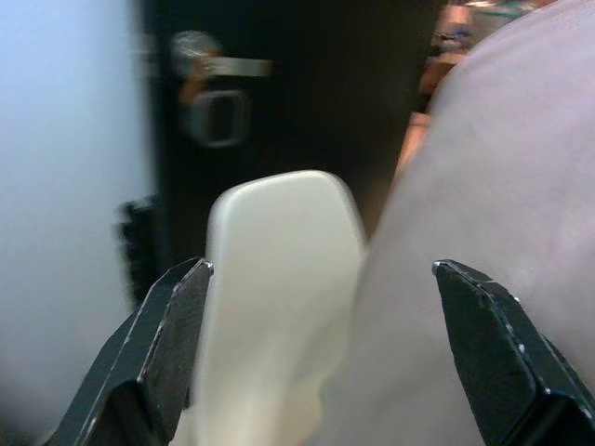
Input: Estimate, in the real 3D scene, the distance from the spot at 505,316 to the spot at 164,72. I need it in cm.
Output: 51.8 centimetres.
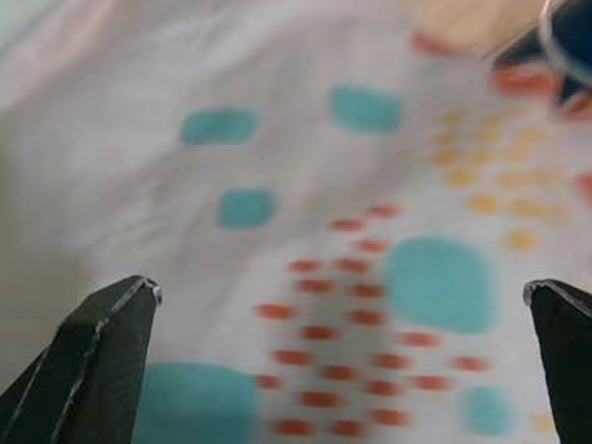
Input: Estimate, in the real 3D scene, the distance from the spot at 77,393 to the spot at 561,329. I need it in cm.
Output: 7.6 centimetres.
